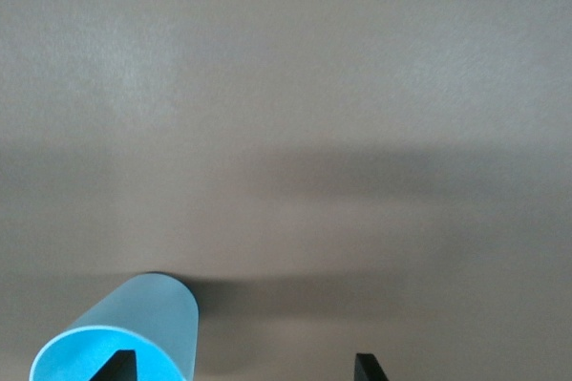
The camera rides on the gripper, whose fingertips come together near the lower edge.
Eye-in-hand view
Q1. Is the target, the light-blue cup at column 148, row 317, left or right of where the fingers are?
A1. left

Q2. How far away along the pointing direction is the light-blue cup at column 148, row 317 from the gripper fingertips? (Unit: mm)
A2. 22 millimetres

